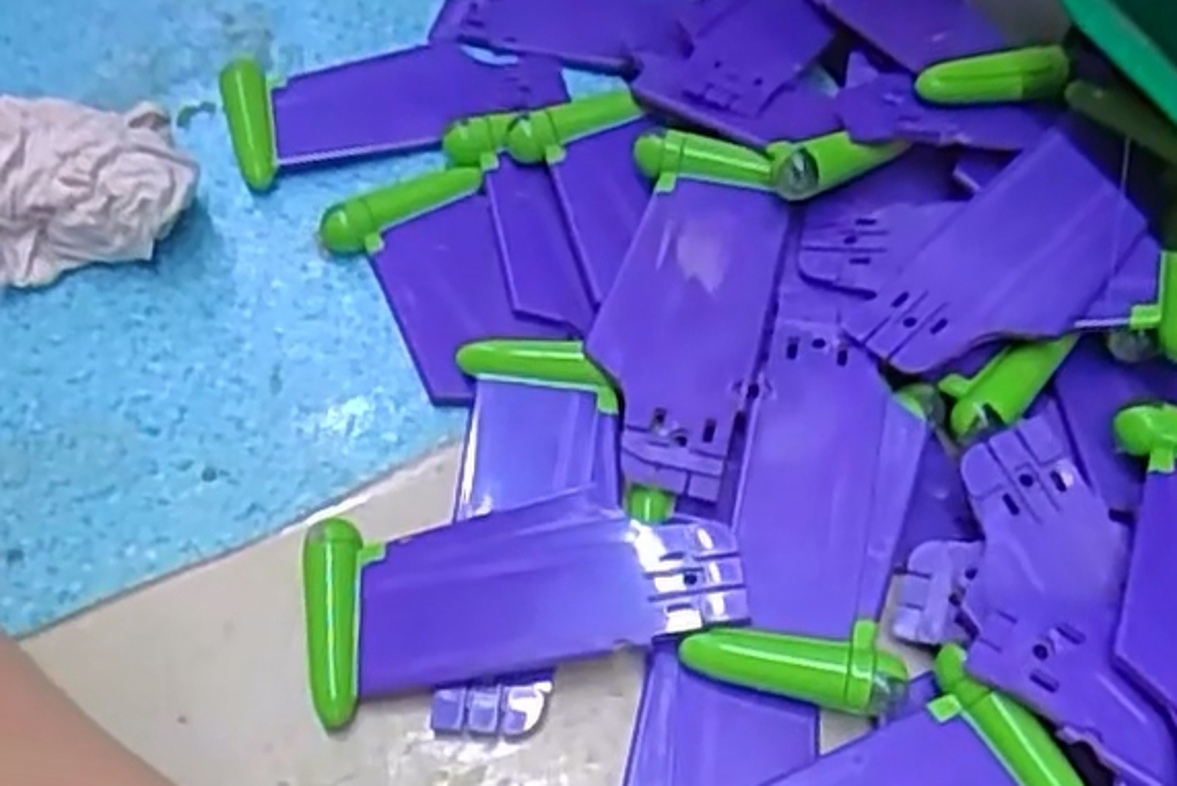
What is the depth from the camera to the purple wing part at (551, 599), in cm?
26.0
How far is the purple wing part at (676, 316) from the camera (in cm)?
28.4
